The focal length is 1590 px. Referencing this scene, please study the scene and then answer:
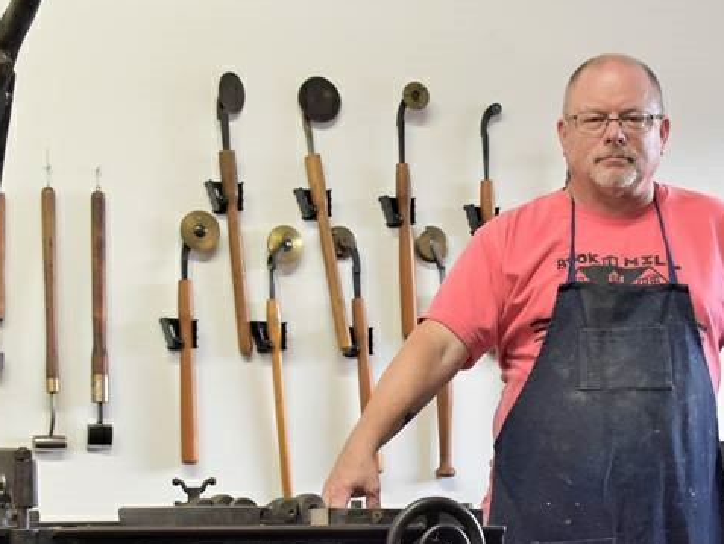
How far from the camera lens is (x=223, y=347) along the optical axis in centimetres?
387

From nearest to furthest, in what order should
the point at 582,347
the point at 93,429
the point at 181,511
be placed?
1. the point at 181,511
2. the point at 582,347
3. the point at 93,429

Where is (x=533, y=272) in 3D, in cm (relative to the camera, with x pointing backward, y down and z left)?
(-273, 0, -30)

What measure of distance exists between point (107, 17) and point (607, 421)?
181 cm

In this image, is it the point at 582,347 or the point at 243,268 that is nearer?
the point at 582,347

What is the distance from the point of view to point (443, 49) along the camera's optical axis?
4.17 metres

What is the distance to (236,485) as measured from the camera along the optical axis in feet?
12.6

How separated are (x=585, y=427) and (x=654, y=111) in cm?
57

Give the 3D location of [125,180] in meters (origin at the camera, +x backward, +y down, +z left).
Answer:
(-3.82, -0.22, 0.56)

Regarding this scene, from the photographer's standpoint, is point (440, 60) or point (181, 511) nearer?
point (181, 511)

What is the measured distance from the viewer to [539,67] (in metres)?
4.27

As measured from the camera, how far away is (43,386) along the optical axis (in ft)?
12.1

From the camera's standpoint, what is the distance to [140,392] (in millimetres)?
3782

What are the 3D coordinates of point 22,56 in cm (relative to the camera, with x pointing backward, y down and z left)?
(-379, -50, 79)

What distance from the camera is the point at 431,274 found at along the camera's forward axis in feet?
13.4

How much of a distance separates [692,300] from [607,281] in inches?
5.8

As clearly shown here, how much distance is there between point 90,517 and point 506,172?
54.6 inches

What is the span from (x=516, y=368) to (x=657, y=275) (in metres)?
0.29

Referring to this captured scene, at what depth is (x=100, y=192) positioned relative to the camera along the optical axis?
149 inches

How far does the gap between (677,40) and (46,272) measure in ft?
6.23

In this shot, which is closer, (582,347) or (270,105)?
(582,347)

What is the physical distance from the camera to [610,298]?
2668mm

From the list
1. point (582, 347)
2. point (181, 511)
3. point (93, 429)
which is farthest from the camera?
point (93, 429)
